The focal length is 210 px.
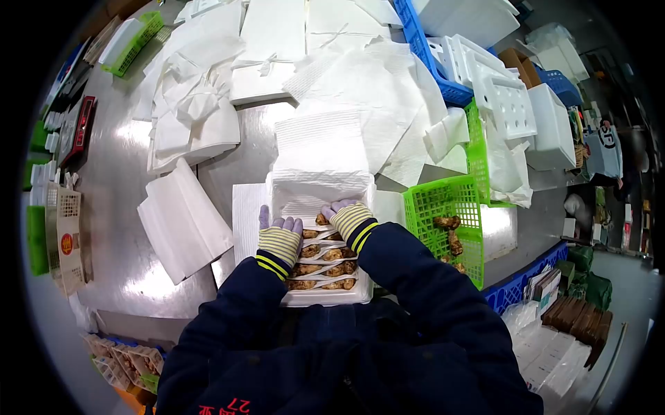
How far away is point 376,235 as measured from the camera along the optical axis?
0.379 m

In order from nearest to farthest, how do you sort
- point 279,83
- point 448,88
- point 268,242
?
point 268,242 < point 279,83 < point 448,88

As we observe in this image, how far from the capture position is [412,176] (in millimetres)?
565

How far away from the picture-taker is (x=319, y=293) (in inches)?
18.91

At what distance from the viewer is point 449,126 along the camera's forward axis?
514 millimetres

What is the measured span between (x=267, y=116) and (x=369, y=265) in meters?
0.440

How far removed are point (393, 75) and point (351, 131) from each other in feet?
0.830

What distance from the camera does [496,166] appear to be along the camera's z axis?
46.1 centimetres

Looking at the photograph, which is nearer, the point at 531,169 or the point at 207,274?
the point at 207,274

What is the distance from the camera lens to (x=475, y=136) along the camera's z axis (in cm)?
52.5

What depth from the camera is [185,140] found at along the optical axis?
15.00 inches

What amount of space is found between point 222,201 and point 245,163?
11.5 cm

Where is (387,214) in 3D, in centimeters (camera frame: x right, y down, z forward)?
(11.2, -1.8, 55.5)

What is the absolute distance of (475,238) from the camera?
0.530 meters

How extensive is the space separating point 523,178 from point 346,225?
23.53 inches

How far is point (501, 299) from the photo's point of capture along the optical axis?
1400 millimetres

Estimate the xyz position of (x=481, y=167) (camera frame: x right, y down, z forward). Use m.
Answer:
(0.401, -0.161, 0.519)

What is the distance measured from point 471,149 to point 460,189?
0.139 metres

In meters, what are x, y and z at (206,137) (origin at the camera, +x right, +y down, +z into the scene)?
(-0.342, -0.208, 0.413)

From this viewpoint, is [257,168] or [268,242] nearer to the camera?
[268,242]

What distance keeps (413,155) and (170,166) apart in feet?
2.268

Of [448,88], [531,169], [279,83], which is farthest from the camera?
[531,169]

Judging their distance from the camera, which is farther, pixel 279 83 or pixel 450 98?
pixel 450 98
